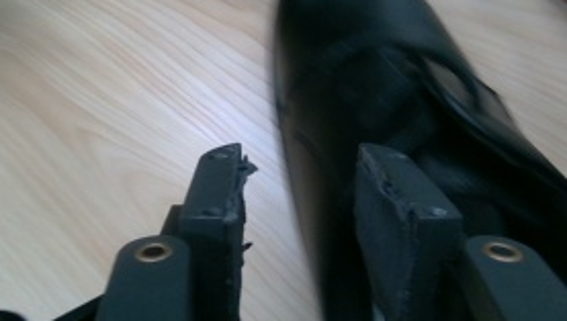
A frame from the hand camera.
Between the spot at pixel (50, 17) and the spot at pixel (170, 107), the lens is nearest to the spot at pixel (170, 107).
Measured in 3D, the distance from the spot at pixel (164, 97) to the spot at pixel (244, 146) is 0.065 meters.
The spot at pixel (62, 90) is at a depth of 0.285 meters.
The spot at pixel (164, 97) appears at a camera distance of 0.269 meters.
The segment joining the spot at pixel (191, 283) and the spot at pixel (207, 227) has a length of 0.011 meters.
